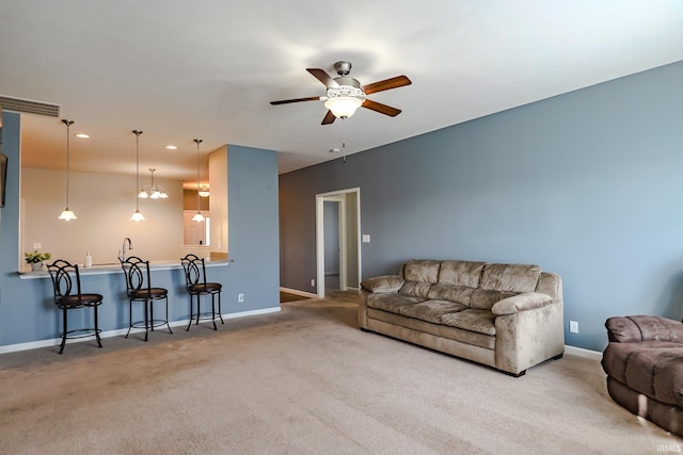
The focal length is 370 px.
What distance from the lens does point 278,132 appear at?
203 inches

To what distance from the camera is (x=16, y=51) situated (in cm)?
284

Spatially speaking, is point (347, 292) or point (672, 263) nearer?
point (672, 263)

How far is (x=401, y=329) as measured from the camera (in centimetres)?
429

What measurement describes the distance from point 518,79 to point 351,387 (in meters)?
3.16

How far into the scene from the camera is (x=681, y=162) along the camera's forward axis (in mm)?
3199

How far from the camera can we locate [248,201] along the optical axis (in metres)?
6.02

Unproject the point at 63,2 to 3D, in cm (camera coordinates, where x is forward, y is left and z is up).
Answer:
(227, 169, 137)

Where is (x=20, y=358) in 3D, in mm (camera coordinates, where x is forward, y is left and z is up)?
(3947, 3381, -1384)

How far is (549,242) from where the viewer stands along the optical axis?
402 cm

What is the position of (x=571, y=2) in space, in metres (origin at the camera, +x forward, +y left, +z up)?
(2.35, -1.44, 1.41)

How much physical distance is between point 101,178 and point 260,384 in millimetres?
7191

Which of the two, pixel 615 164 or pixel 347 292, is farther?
pixel 347 292

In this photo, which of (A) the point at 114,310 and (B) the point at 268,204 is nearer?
(A) the point at 114,310

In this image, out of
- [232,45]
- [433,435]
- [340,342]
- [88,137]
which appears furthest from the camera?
[88,137]

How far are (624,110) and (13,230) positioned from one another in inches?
255

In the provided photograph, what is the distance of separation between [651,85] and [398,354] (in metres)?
3.43

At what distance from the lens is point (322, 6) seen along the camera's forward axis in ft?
7.72

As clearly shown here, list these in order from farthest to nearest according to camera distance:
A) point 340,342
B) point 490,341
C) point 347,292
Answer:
point 347,292
point 340,342
point 490,341

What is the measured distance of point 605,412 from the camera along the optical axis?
2.59 m

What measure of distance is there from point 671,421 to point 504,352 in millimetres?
1171

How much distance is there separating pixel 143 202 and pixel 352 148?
17.9 feet

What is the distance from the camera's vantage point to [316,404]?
9.09ft
